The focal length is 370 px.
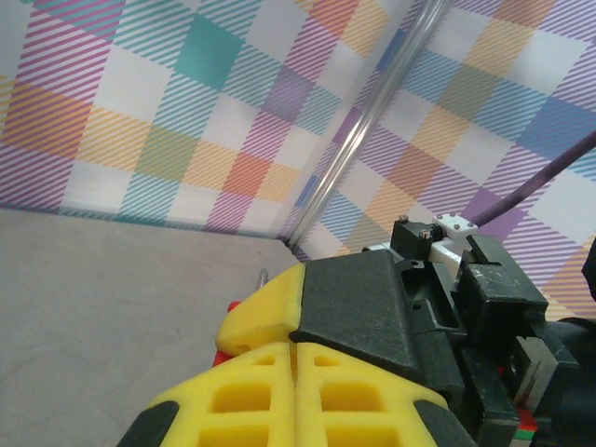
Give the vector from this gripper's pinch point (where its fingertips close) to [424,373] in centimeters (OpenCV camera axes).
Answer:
(3.3, 0.3, 0.1)

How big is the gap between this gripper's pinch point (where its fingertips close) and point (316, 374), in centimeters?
2.1

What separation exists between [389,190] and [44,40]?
628 millimetres

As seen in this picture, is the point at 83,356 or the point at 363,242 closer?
the point at 83,356

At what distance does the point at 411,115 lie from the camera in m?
0.761

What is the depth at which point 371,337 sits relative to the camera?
100 mm

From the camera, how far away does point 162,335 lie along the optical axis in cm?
44.2

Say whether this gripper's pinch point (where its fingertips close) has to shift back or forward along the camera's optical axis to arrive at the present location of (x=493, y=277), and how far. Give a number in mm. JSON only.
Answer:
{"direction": "forward", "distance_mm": 18}

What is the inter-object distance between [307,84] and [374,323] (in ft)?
2.164

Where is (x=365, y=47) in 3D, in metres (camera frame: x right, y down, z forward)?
(0.144, -0.350, 0.720)

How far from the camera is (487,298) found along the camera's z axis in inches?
4.04

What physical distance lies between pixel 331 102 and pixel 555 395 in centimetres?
72.8

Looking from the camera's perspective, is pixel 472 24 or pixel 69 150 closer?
pixel 69 150

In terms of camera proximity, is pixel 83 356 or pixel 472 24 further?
pixel 472 24

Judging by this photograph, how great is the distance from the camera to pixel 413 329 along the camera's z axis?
0.358 feet

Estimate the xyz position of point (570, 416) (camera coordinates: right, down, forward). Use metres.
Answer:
(0.077, 0.053, 0.101)

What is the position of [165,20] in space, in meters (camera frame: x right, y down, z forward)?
(-0.175, -0.280, 0.497)

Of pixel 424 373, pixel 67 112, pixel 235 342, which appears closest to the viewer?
pixel 424 373

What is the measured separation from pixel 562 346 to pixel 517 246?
1.947 feet

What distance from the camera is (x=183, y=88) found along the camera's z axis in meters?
0.566

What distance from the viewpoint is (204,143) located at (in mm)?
644

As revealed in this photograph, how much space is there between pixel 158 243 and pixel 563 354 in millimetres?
589

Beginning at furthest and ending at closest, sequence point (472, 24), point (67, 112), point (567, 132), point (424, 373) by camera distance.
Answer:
point (472, 24) > point (567, 132) > point (67, 112) > point (424, 373)

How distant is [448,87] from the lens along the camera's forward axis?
71.2 centimetres

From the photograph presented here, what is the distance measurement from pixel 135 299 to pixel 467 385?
0.450 meters

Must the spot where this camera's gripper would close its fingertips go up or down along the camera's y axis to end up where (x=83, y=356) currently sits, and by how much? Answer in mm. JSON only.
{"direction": "down", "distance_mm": 98}

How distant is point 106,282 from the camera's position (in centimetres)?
46.8
